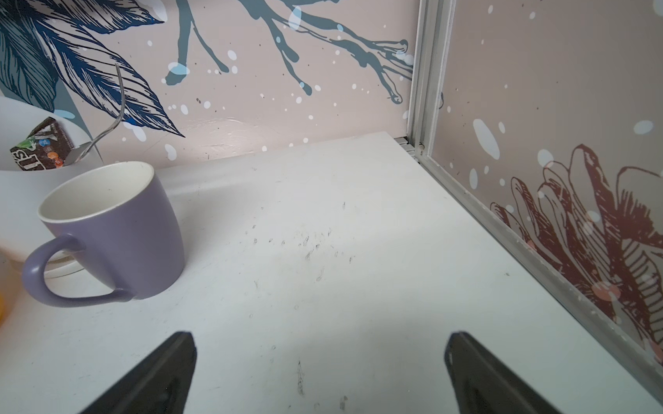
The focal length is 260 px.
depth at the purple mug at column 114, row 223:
19 cm
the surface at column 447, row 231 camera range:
31 cm
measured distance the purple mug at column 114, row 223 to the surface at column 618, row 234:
44 cm
